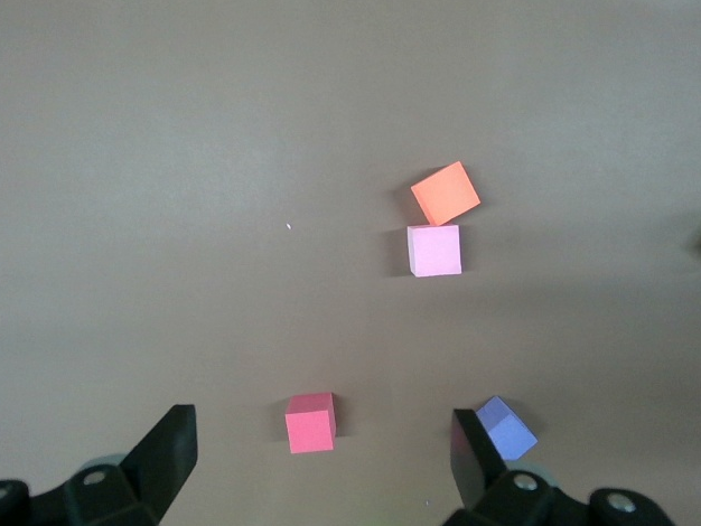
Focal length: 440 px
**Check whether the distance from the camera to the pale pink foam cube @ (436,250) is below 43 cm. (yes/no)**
No.

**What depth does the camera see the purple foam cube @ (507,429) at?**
About 59.9 cm.

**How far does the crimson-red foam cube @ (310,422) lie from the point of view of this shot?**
About 59.7 cm.

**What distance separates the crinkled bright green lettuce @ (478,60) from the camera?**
I can't tell, because I don't see any crinkled bright green lettuce.

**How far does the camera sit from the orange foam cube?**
About 54.7 cm.

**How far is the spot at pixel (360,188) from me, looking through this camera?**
About 60.7 cm.

